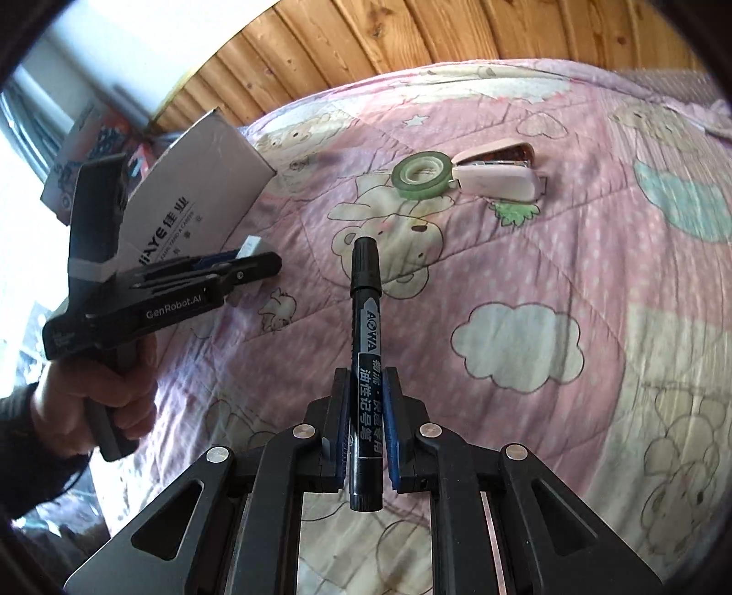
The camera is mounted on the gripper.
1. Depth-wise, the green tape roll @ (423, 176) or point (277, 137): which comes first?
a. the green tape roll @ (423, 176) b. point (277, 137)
a
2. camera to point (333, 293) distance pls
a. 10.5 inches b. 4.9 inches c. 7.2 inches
c
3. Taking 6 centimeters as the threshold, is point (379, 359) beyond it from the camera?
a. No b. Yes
b
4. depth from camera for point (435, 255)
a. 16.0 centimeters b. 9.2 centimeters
a
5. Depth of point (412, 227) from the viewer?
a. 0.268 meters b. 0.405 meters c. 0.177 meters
c
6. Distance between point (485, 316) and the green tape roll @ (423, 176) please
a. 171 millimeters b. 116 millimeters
b
